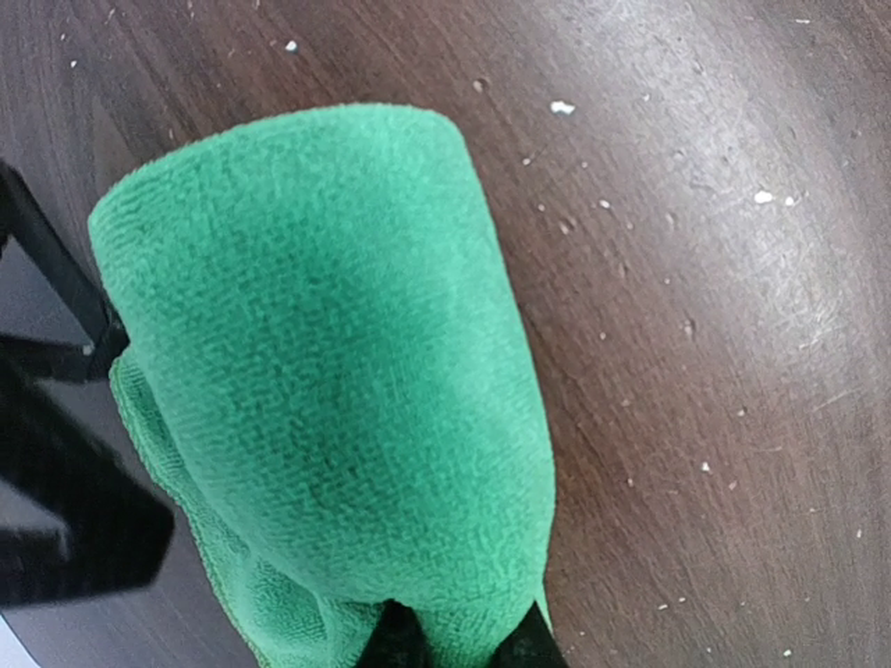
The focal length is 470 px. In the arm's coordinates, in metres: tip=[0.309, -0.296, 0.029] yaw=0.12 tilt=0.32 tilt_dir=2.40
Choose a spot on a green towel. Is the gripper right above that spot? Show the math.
Green towel: pixel (323, 382)
Going straight down, the gripper lands at: (481, 535)
Gap right in the picture ≈ -0.015 m
Gap up in the picture ≈ 0.053 m
Picture right, in the arm's axes = (cos(yaw), sin(yaw)) = (cos(0.12), sin(0.12)) = (0.993, 0.120)
Picture up, in the arm's axes = (-sin(yaw), cos(yaw)) = (-0.120, 0.993)
Move = gap right × picture right + gap up × picture up = -0.015 × (0.993, 0.120) + 0.053 × (-0.120, 0.993) = (-0.021, 0.051) m
Target = tip + move = (0.309, -0.296) + (-0.021, 0.051) = (0.288, -0.245) m
Distance to move = √((-0.021)² + 0.051²) = 0.055 m
Lined up (within 0.02 m)? 0.055 ≥ 0.02, so no
